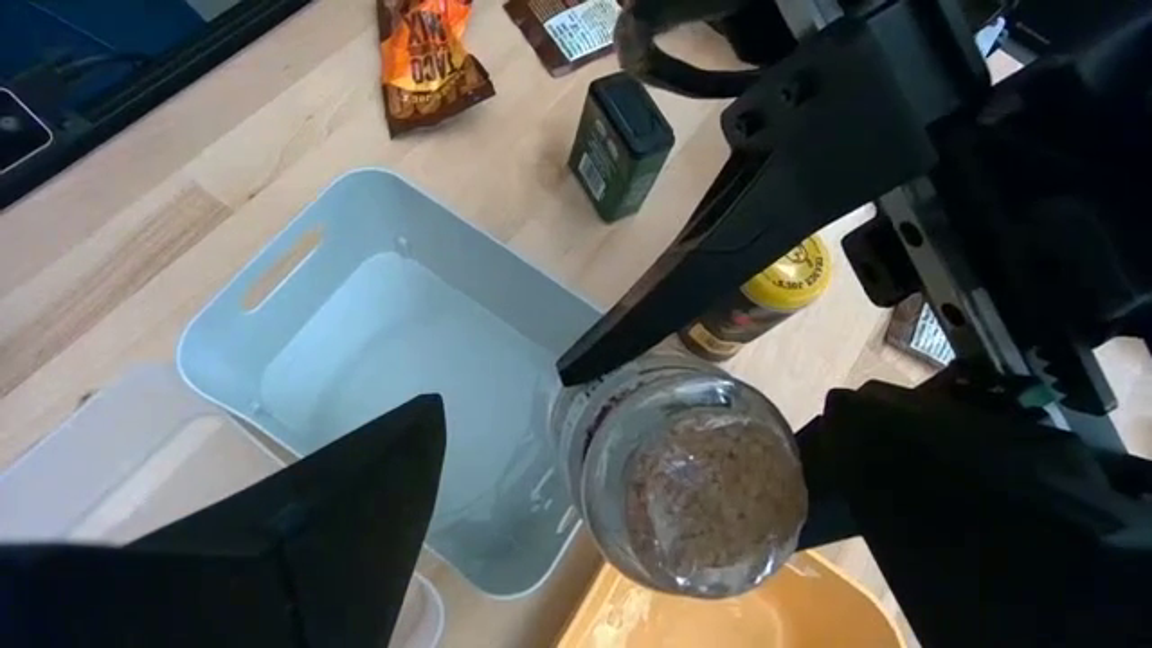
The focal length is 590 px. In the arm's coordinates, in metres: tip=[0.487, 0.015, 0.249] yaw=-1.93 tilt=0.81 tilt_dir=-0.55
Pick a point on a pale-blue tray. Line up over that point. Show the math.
Pale-blue tray: pixel (272, 314)
Spot straight below the gripper: (631, 423)
Offset right in the image ≈ -0.134 m
Offset up in the image ≈ 0.103 m
Image right, in the arm's axes = (cos(yaw), sin(yaw)) = (cos(-1.93), sin(-1.93)) = (-0.352, -0.936)
Image up, in the arm's axes = (-sin(yaw), cos(yaw)) = (0.936, -0.352)
Move = offset right · image right + offset up · image up = -0.134 · (-0.352, -0.936) + 0.103 · (0.936, -0.352) = (0.144, 0.089) m
Target = tip + move = (0.487, 0.015) + (0.144, 0.089) = (0.631, 0.104) m
Distance to move = √(0.144² + 0.089²) = 0.169 m
Lined up already (within 0.02 m)? 0.169 ≥ 0.02, so no
